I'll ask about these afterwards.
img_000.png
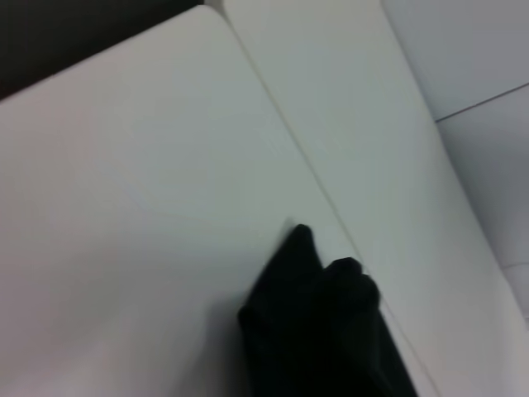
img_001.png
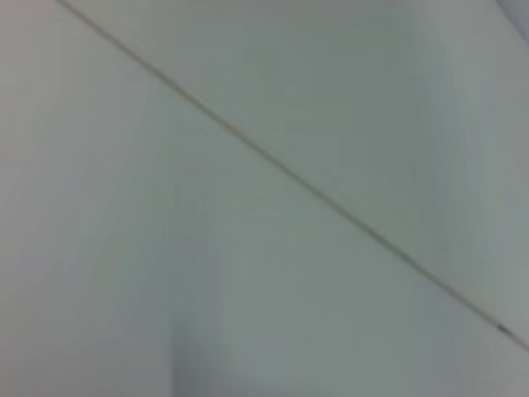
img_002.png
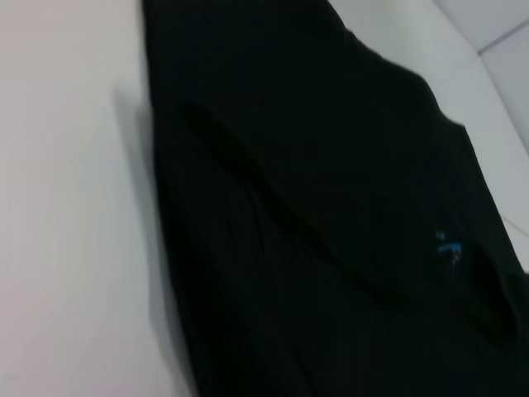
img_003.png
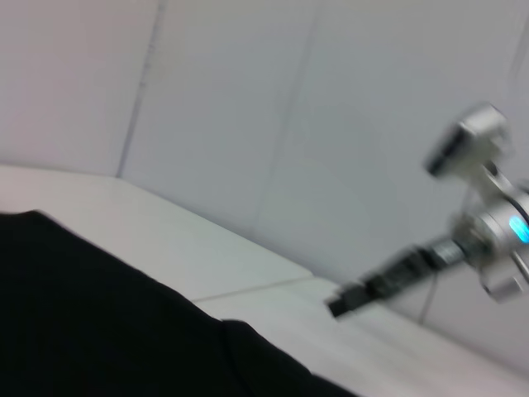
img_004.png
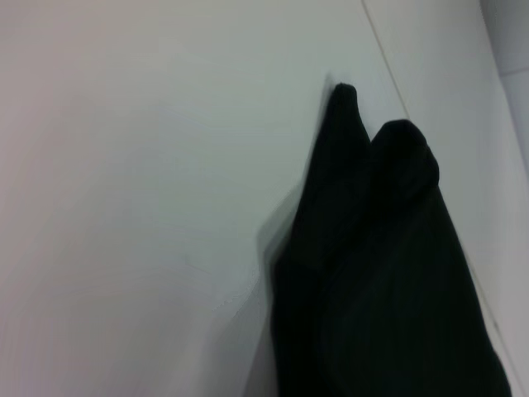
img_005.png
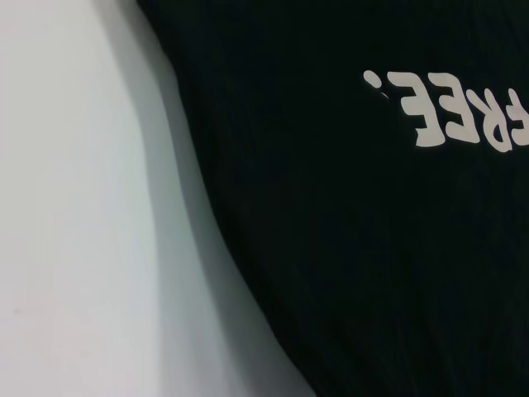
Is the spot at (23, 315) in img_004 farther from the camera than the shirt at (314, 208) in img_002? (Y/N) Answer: N
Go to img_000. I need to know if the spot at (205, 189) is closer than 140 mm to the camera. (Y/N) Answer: N
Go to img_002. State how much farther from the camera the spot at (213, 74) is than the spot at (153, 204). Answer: 80 mm
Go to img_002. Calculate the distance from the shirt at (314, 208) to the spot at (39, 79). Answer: 167 mm
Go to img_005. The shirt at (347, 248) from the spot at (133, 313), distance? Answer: 105 mm
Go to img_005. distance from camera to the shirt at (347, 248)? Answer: 239 mm
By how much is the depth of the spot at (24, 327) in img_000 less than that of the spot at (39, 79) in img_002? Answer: 36 mm
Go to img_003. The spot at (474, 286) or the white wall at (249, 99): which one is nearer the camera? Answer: The spot at (474, 286)
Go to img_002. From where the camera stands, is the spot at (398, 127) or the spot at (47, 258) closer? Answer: The spot at (47, 258)
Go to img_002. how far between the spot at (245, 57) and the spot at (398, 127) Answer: 204 mm
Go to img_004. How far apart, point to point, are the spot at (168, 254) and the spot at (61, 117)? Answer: 51 mm
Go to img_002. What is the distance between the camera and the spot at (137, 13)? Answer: 278 mm
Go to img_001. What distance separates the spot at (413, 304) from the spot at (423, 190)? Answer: 107 mm
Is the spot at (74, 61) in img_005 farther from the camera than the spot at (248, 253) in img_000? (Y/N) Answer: N
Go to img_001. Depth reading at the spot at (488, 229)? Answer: 541 mm
